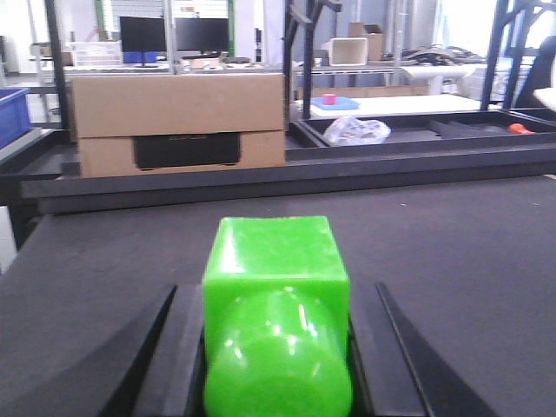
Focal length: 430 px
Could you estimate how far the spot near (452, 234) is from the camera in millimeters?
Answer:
About 832 millimeters
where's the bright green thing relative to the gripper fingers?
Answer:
It's between the two dark gripper fingers.
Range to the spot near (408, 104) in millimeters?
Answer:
About 2396 millimeters
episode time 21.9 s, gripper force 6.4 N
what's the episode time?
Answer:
21.9 s
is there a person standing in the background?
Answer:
No, nobody in view.
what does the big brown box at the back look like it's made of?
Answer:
Cardboard
